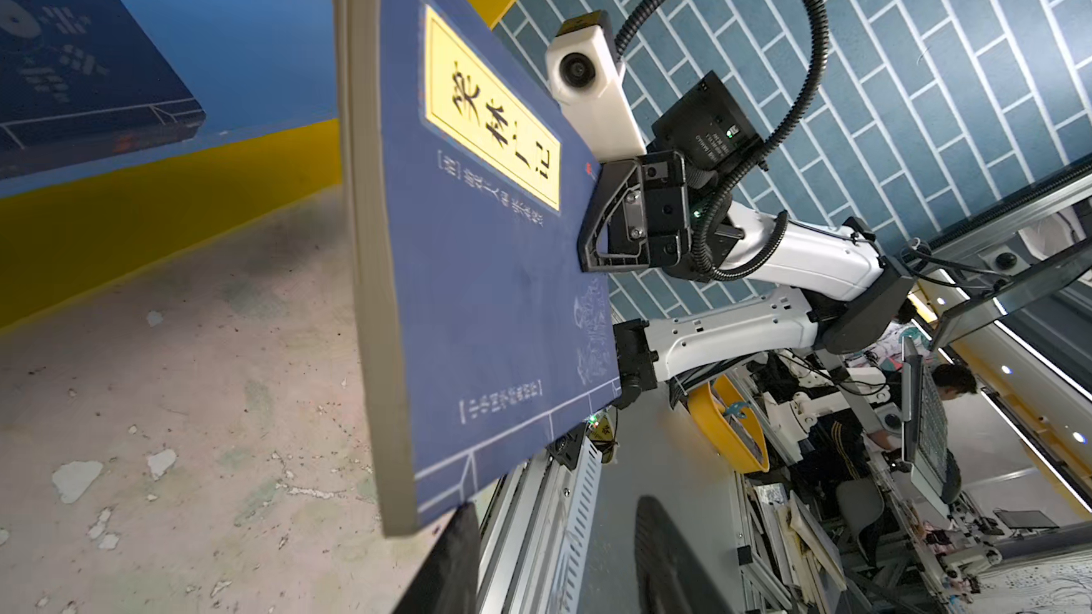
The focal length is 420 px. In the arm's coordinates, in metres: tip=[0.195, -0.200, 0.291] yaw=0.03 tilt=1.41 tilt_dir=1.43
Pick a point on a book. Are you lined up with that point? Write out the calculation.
Book: at (469, 167)
Spot straight below the gripper: below the picture
Error right in the picture ≈ -0.047 m
Error up in the picture ≈ 0.072 m
Picture right, in the arm's axes = (cos(yaw), sin(yaw)) = (cos(0.03), sin(0.03)) = (1.000, 0.030)
Picture up, in the arm's axes = (-sin(yaw), cos(yaw)) = (-0.030, 1.000)
Move = error right * picture right + error up * picture up = -0.047 * (1.000, 0.030) + 0.072 * (-0.030, 1.000) = (-0.049, 0.071) m
Target = tip + move = (0.195, -0.200) + (-0.049, 0.071) = (0.146, -0.129) m
Distance to move = sqrt((-0.049)^2 + 0.071^2) = 0.086 m
Lined up (within 0.02 m)? 0.086 >= 0.02, so no
